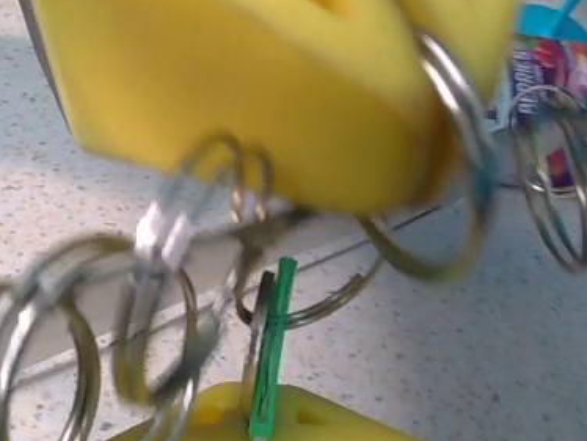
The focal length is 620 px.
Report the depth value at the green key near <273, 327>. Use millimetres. Somewhere near 87 mm.
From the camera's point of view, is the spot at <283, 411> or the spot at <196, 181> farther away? The spot at <283, 411> is further away.
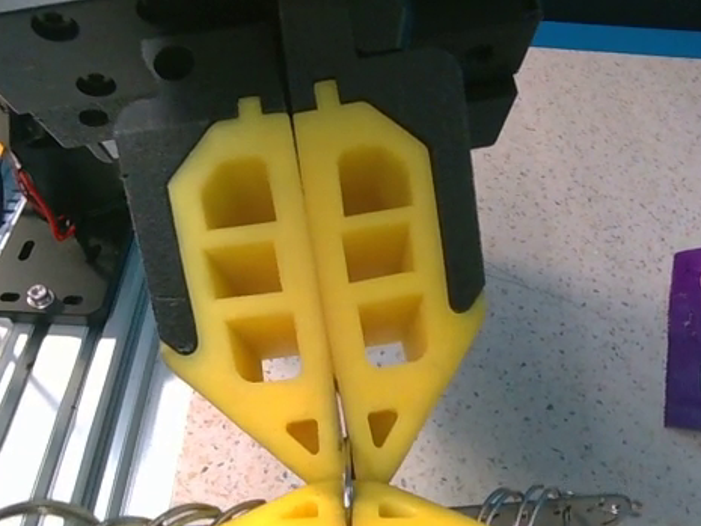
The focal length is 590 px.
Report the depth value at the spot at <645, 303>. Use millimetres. Somewhere near 369 mm.
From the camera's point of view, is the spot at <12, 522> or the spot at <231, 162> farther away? The spot at <12, 522> is further away.
